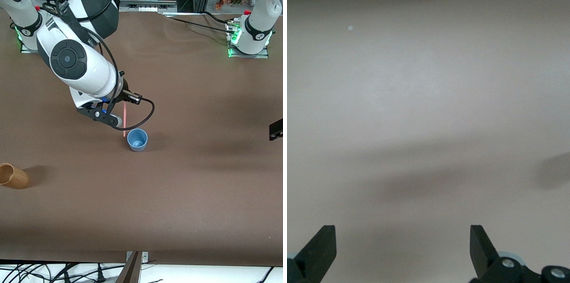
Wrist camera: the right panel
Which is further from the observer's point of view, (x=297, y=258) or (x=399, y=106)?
(x=399, y=106)

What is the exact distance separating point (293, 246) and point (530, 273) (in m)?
0.61

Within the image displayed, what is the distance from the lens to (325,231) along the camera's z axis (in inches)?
5.24

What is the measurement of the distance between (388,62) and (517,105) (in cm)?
31.1

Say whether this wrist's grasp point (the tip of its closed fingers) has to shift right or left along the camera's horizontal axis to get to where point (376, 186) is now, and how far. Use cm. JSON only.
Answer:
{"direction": "left", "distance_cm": 10.5}

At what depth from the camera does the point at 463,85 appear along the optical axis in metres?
0.52

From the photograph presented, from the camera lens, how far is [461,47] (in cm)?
51.2

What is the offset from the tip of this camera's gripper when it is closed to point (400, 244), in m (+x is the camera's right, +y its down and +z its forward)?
(-0.052, 0.195, 0.401)

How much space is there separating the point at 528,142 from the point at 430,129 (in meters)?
0.24

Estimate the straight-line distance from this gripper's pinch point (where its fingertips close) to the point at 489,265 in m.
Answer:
0.07

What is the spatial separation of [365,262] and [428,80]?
47.1 cm

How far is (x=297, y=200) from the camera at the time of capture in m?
0.52

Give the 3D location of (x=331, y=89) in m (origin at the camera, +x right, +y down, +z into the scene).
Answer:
(-0.215, -0.114, 0.496)

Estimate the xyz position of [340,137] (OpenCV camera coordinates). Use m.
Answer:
(-0.201, -0.010, 0.513)

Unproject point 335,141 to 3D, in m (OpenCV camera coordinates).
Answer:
(-0.213, 0.001, 0.513)

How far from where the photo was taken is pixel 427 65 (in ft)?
1.67

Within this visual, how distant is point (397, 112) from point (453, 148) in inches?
6.13

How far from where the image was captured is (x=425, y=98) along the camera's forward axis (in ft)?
1.70

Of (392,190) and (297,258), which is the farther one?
(392,190)

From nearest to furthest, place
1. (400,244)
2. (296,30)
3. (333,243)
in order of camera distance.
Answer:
(333,243)
(296,30)
(400,244)

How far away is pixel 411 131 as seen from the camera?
527 mm

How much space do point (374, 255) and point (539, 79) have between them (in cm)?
58.3

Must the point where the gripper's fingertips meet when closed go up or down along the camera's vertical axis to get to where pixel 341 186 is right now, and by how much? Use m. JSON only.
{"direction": "down", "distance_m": 0.041}

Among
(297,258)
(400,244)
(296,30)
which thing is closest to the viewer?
(297,258)

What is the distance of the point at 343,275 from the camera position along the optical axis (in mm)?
561

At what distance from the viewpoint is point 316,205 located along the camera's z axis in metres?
0.53
